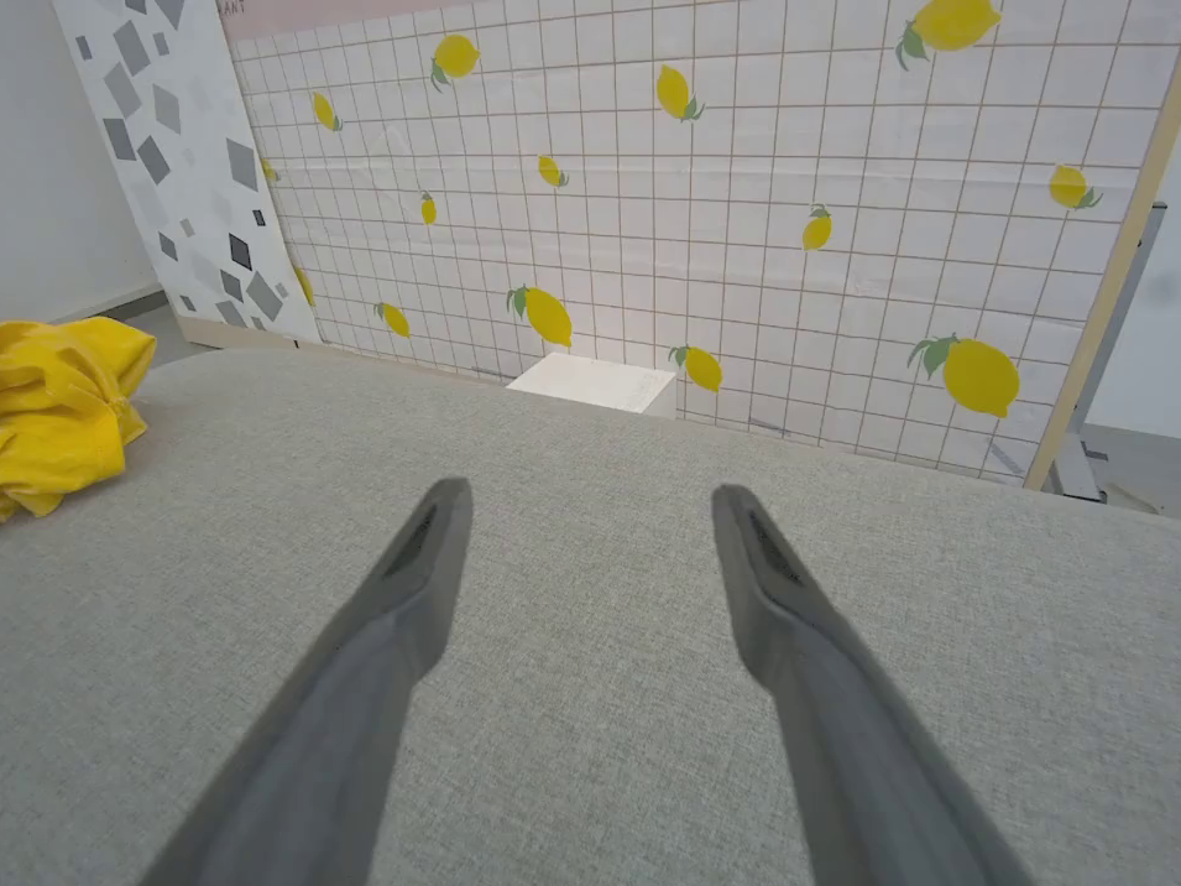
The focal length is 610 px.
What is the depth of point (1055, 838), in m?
0.15
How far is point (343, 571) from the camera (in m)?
0.25
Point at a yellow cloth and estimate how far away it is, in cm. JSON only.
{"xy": [40, 385], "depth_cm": 32.2}
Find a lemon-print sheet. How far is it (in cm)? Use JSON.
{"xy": [782, 199], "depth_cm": 69.4}
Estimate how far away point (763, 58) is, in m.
0.64
